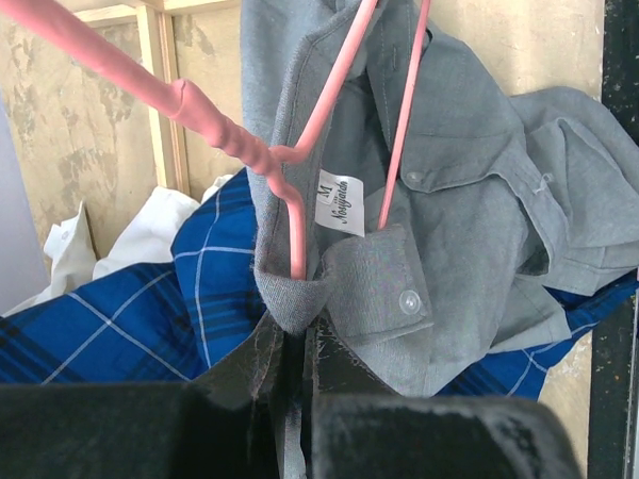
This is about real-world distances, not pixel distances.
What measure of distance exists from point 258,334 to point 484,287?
0.679ft

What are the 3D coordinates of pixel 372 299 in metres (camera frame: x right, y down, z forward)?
(0.022, 0.025, 0.171)

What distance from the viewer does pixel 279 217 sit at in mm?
128

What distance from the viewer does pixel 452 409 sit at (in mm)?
32

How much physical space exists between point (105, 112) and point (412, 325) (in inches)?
19.22

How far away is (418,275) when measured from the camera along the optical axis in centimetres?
19.1

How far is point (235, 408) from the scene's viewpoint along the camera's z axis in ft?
0.138

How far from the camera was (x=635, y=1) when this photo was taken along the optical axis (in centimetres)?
32.9

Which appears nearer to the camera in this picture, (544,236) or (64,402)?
(64,402)

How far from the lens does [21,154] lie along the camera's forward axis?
576 millimetres

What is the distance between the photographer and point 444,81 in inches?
12.99

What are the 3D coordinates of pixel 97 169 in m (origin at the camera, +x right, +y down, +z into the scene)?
(-0.288, -0.090, 0.537)

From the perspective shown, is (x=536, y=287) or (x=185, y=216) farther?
(x=185, y=216)

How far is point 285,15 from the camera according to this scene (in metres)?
0.241

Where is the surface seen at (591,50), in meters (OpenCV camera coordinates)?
(0.224, -0.156, 0.335)

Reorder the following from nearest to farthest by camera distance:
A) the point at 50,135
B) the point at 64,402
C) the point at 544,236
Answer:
1. the point at 64,402
2. the point at 544,236
3. the point at 50,135

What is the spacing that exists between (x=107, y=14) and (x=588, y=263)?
0.539 meters

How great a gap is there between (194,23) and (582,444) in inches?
23.66

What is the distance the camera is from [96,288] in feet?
1.178

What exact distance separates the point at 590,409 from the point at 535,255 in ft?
0.729

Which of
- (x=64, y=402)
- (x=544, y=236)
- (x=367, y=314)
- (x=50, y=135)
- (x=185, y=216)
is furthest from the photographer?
(x=50, y=135)

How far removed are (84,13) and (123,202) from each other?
0.716 ft

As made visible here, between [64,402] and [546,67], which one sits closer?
[64,402]
